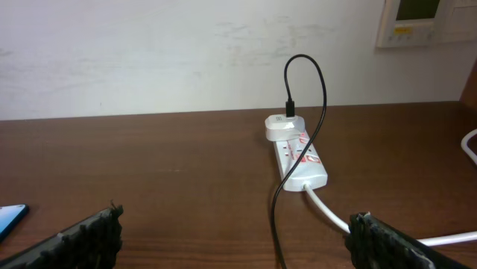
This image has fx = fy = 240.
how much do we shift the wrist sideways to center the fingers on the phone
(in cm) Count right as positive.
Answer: -31.4
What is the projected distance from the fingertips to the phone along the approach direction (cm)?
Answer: 18.5
